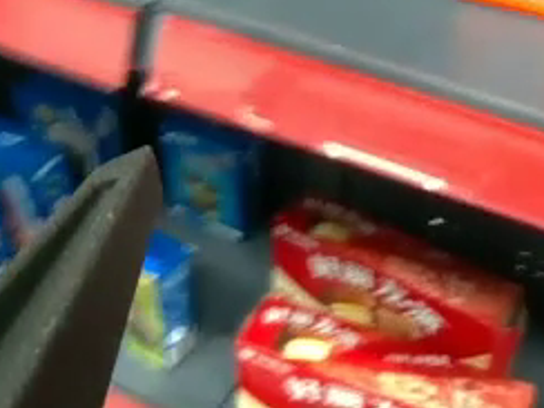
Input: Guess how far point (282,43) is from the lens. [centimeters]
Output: 34.5 centimeters
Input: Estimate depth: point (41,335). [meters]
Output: 0.090 meters
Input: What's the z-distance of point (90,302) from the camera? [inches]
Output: 4.0 inches
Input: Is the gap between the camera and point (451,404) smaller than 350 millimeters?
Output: nope
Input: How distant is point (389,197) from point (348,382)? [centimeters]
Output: 25.6 centimeters
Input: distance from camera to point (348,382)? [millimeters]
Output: 557 millimeters
